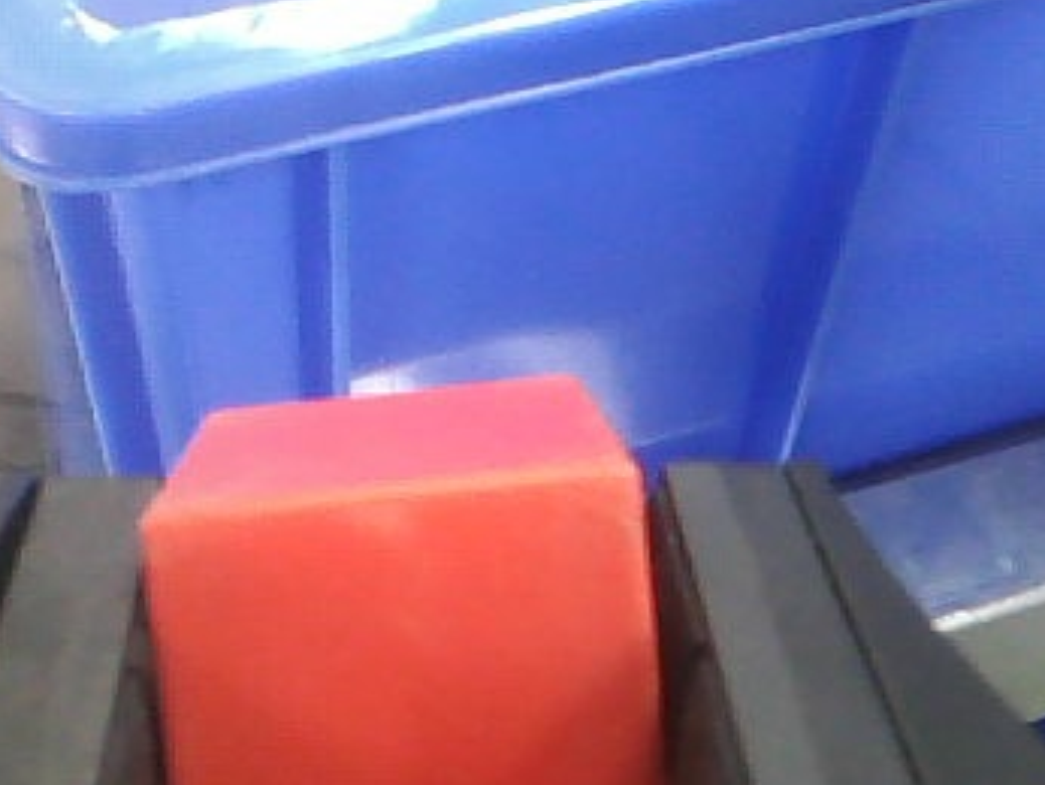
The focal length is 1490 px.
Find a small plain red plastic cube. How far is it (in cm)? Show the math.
Position in the image: (403, 599)
Edge pixels: (164, 711), (656, 661)
Span in pixels = sqrt((656 - 164)^2 + (711 - 661)^2) = 495 px
True span ≈ 3.3 cm
Depth = focal length * true span / span in pixels = 1490 * 3.3 / 495 = 9.9 cm
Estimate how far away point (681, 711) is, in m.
0.096
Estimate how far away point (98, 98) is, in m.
0.196
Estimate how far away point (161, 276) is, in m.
0.242
